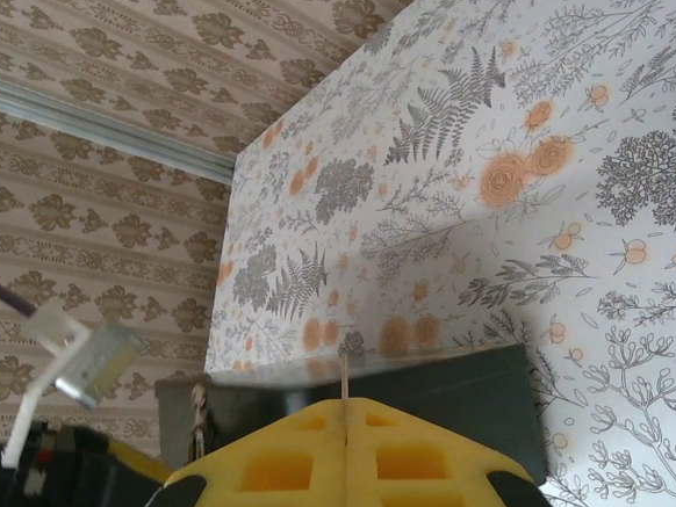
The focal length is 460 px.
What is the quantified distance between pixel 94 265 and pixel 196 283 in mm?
190

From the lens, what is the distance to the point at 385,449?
7.1cm

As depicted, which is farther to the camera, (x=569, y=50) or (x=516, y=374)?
(x=569, y=50)

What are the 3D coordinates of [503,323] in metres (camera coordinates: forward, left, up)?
(0.336, -0.123, -0.052)

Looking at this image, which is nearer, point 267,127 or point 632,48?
point 632,48

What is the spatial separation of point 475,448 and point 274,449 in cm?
3.1

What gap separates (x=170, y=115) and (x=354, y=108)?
1.394 ft

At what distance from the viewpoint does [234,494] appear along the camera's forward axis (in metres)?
0.060

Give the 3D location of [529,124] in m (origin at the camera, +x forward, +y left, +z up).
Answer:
(0.354, -0.151, 0.102)

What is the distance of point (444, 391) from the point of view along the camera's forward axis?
0.786 feet

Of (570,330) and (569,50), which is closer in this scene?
(570,330)

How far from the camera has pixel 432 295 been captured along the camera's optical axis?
401mm

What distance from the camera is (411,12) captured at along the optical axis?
0.524 metres

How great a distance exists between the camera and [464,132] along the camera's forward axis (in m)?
0.412

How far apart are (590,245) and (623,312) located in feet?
0.157

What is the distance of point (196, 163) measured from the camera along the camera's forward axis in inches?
37.46

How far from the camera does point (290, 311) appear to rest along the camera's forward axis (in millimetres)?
603

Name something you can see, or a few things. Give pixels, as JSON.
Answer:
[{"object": "key", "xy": [344, 378]}]
